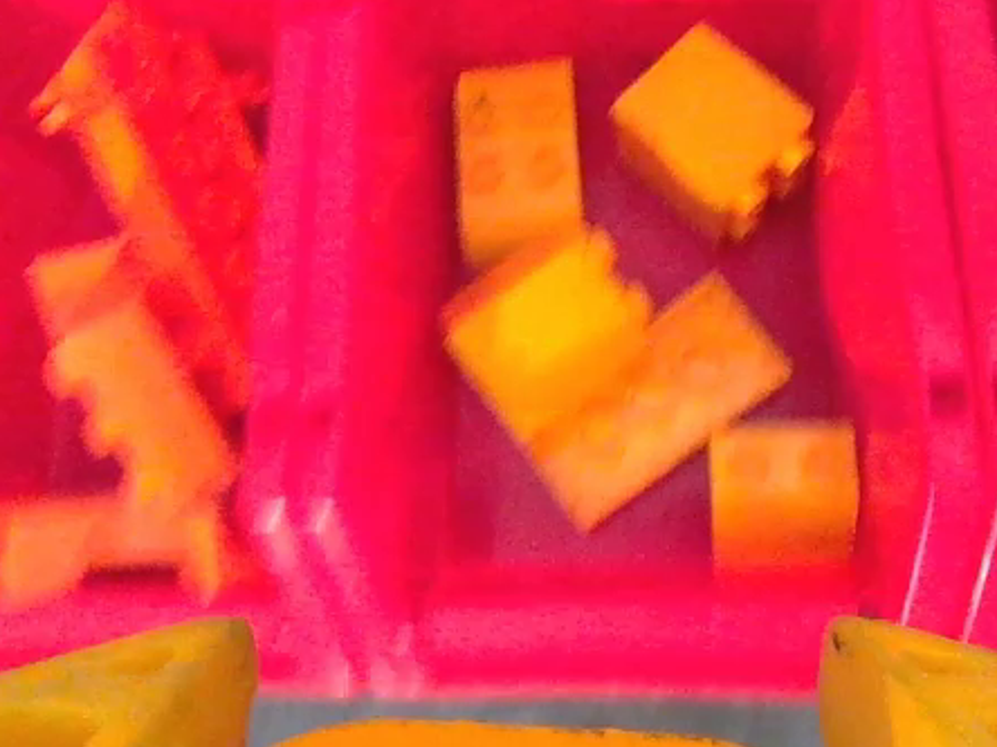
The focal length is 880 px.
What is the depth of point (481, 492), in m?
0.23
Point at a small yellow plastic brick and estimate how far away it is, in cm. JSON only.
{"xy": [708, 126], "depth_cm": 21.5}
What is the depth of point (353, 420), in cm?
16.7
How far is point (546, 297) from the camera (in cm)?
20.0
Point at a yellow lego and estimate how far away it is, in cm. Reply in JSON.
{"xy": [708, 362], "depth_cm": 21.6}
